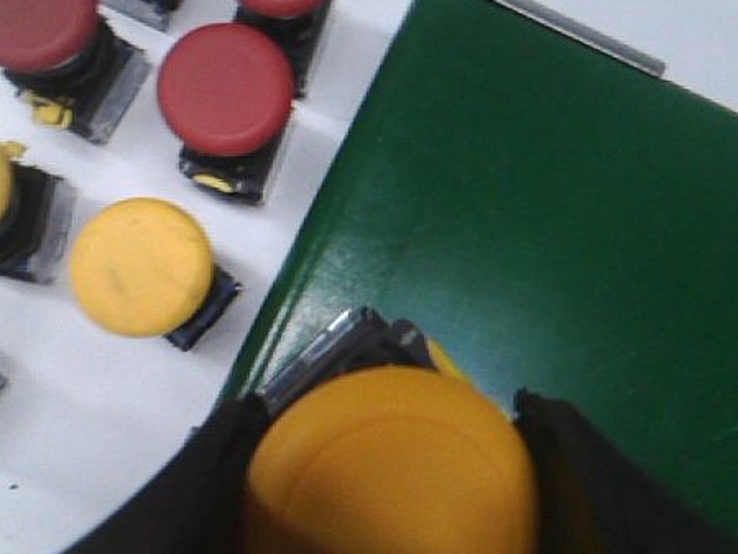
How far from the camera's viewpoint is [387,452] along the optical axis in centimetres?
10.2

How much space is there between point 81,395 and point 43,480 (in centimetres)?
3.1

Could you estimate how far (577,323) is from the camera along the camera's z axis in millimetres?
235

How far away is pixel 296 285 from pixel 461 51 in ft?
0.281

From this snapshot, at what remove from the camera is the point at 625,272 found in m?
0.237

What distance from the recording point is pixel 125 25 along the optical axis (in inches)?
11.99

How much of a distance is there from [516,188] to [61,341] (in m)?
0.170

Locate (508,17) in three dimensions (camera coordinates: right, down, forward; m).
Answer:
(0.042, -0.078, 0.243)

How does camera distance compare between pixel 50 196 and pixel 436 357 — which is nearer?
pixel 436 357

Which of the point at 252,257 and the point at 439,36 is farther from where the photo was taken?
the point at 252,257

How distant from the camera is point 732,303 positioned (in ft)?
0.782

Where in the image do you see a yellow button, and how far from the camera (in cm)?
(388, 540), 10.0 cm

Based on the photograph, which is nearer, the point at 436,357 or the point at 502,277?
the point at 436,357

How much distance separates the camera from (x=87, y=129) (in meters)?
0.278

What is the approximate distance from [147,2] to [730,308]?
21.6 cm

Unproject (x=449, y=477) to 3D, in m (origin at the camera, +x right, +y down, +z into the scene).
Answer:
(0.010, 0.025, 0.102)

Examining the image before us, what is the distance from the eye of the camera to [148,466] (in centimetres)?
28.8

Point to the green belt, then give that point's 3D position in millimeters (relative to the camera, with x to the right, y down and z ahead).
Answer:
(633, 272), at (78, -1, 238)

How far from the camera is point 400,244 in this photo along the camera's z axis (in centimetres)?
23.3
